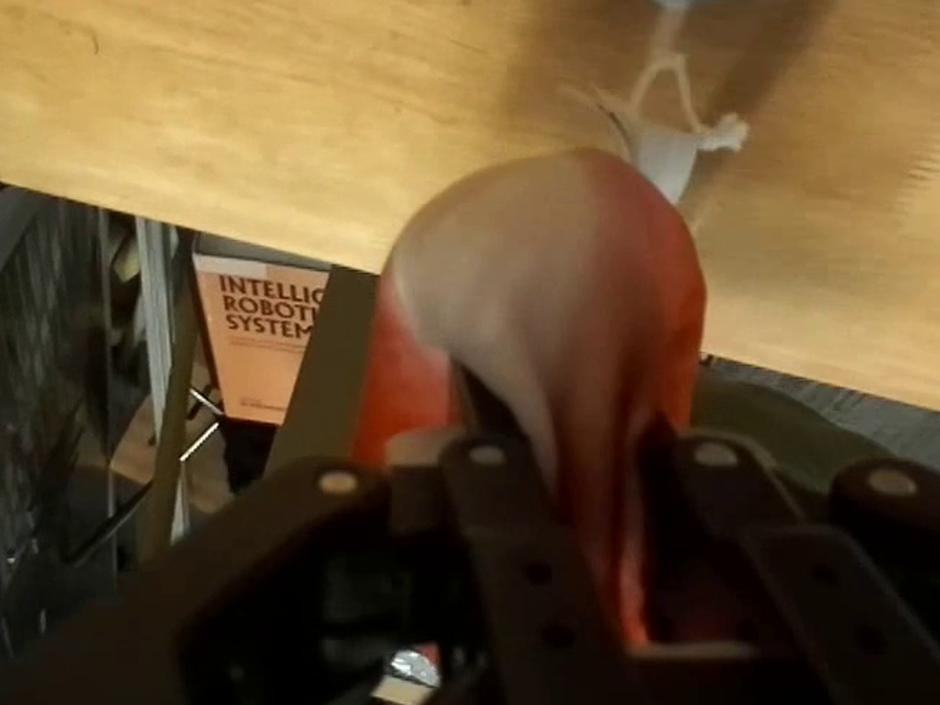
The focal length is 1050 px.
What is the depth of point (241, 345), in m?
0.99
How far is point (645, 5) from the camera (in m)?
0.26
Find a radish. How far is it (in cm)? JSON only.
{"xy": [554, 274], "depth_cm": 15.6}
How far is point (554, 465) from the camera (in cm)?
14.1
